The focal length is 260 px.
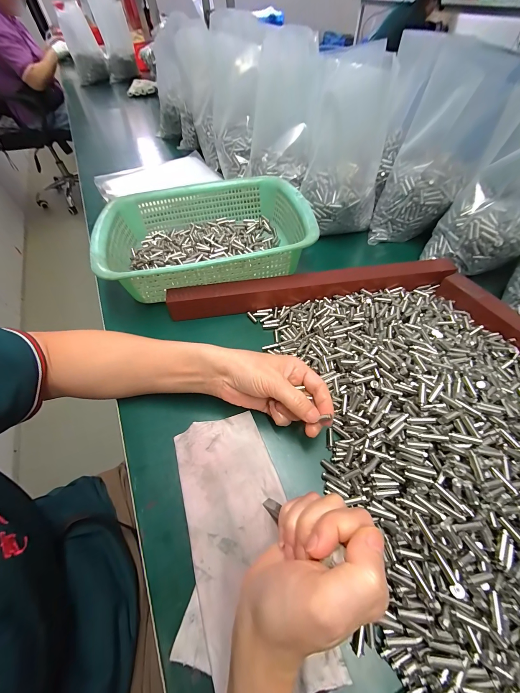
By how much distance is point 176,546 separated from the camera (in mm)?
215

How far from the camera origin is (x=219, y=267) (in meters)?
0.34

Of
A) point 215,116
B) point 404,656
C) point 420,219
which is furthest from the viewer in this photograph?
point 215,116

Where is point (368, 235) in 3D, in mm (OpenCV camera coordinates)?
(197, -203, 472)

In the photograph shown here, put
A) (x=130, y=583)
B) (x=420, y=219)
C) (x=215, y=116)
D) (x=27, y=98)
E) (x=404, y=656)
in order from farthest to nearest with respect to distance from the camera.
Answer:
(x=27, y=98) > (x=215, y=116) > (x=420, y=219) > (x=130, y=583) > (x=404, y=656)

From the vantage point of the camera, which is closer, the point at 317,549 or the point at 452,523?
the point at 317,549

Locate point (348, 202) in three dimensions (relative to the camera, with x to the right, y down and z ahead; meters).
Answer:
(0.140, -0.226, 0.407)

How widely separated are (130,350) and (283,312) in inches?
7.68

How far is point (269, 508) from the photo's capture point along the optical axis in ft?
0.75

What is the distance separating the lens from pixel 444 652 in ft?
0.54

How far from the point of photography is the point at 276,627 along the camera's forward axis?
12.8 centimetres

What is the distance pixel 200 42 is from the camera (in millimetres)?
543

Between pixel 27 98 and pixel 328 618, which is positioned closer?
pixel 328 618

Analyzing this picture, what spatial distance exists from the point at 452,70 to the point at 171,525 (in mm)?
595

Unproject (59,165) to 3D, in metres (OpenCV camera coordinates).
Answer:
(-1.570, -1.416, 2.022)

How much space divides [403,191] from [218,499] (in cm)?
50.0

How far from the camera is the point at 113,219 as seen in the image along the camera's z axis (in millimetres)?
399

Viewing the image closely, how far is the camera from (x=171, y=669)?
175mm

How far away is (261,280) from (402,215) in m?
0.27

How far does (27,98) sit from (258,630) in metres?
2.60

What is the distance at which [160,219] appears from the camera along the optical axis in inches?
22.62

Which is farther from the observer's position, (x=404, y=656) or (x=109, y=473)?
(x=109, y=473)

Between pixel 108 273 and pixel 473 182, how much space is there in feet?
1.60
